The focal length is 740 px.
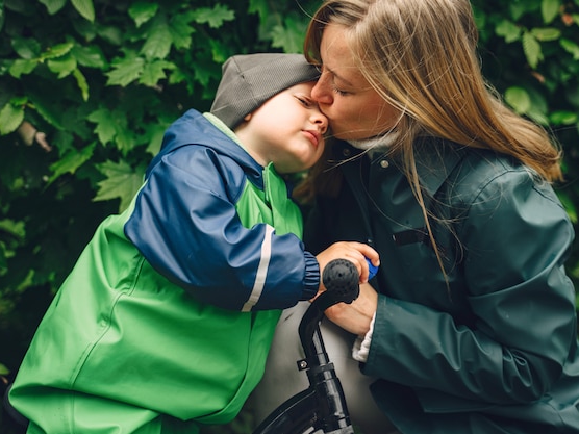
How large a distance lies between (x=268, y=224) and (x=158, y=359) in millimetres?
437

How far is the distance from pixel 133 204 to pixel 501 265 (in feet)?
3.20

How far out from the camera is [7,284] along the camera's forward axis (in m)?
2.65

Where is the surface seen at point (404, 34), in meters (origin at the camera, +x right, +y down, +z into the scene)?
(0.30, -0.48, 1.94)

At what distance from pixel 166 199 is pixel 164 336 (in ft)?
1.15

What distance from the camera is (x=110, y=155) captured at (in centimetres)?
253

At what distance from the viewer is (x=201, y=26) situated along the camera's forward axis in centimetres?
258

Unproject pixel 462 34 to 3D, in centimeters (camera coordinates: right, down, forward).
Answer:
(47, -49, 200)

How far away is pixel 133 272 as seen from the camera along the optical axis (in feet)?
6.15

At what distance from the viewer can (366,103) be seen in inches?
79.7

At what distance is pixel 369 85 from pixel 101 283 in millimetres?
873

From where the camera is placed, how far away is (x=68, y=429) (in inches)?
70.8

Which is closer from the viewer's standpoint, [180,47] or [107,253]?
[107,253]

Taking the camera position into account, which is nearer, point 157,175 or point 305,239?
point 157,175

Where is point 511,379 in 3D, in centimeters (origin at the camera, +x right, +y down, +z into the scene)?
(59, 43, 199)

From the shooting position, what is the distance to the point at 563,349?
2.01 metres

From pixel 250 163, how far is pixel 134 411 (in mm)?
695

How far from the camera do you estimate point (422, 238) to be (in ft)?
6.78

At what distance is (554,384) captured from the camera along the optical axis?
217 cm

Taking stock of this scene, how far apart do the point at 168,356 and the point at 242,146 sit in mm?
590
